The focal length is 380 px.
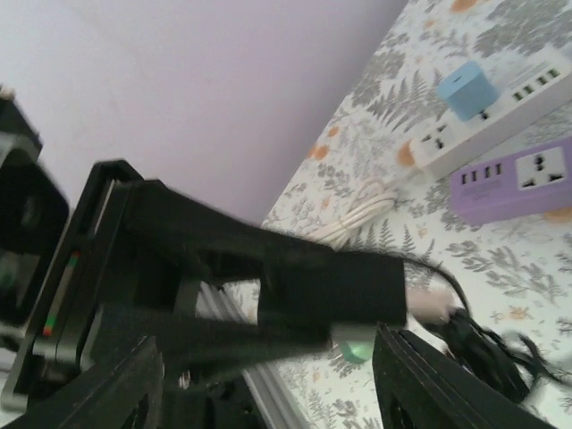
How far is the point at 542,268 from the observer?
0.327 metres

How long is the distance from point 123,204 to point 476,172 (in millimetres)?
340

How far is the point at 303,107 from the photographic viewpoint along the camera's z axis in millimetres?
688

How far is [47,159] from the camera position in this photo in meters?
0.543

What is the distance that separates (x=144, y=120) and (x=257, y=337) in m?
0.537

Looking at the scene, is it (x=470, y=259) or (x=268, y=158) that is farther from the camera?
(x=268, y=158)

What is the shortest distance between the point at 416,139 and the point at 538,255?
0.180 metres

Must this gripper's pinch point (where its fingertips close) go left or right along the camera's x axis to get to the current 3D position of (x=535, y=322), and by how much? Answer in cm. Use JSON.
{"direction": "right", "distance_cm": 20.2}

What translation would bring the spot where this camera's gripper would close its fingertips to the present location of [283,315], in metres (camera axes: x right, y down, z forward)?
(0.002, -0.002, 0.031)

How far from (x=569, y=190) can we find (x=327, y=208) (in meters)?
0.297

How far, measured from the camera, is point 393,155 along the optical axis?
0.511 metres

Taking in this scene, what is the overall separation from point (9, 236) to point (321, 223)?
47.5cm

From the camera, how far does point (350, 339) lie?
13.2 centimetres

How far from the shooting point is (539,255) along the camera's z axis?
33.3cm

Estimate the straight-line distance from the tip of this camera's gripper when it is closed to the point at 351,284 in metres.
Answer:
0.041

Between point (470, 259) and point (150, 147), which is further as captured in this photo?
point (150, 147)

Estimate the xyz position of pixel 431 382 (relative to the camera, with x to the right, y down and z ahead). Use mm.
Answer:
(26, 30, 70)

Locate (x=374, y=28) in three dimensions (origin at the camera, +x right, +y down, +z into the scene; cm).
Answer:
(15.7, -33.1, 69.1)

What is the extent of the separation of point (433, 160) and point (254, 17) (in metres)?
0.369

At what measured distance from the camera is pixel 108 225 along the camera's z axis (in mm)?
139

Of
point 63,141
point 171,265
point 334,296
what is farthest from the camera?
point 63,141

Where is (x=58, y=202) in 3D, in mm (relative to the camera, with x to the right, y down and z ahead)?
(-79, -4, 128)

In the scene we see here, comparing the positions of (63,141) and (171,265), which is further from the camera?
(63,141)

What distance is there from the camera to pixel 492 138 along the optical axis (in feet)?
1.308

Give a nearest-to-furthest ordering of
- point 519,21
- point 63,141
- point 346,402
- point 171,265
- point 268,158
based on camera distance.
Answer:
point 171,265 < point 346,402 < point 519,21 < point 63,141 < point 268,158

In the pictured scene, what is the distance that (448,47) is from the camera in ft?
1.719

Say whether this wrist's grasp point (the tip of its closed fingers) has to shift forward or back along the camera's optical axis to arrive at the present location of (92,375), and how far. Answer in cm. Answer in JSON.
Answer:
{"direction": "back", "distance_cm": 2.7}
